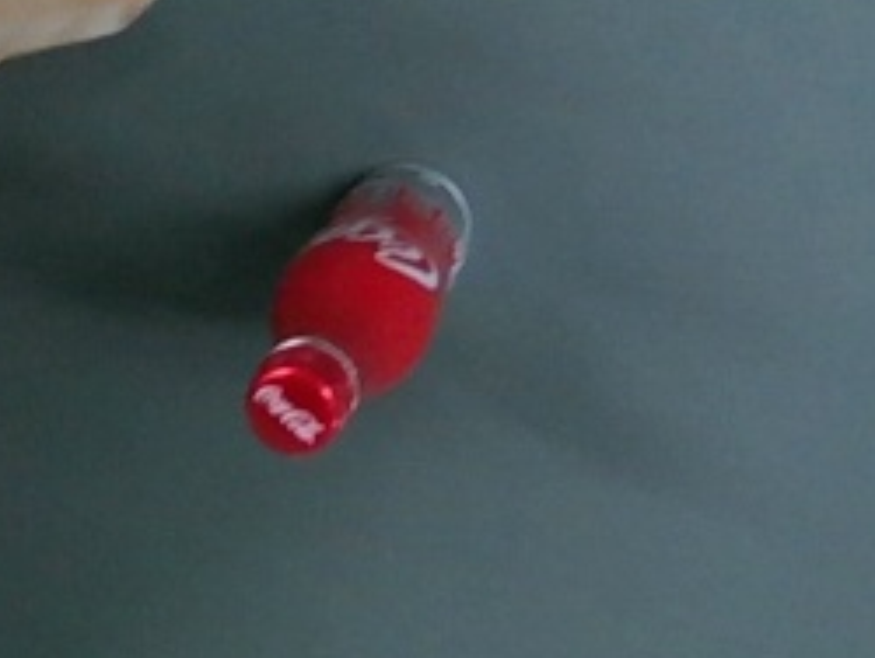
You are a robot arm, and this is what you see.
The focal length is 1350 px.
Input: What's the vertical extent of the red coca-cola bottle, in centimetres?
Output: 18.4 cm
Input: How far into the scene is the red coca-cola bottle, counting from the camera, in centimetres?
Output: 41.8 cm
